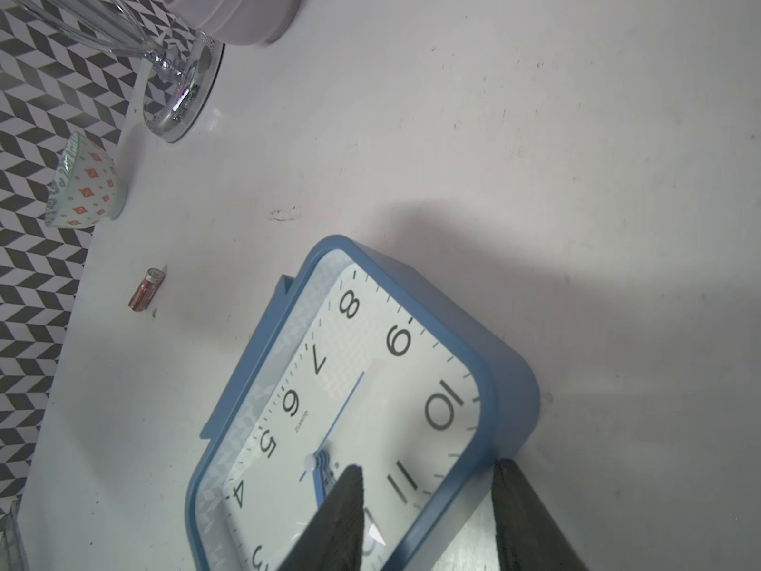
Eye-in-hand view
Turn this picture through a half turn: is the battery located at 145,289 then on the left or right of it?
right
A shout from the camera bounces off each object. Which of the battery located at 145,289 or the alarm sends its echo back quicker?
the alarm
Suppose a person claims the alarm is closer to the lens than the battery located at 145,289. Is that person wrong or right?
right
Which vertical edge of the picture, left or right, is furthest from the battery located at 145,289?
right
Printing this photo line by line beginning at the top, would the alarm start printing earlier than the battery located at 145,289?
no
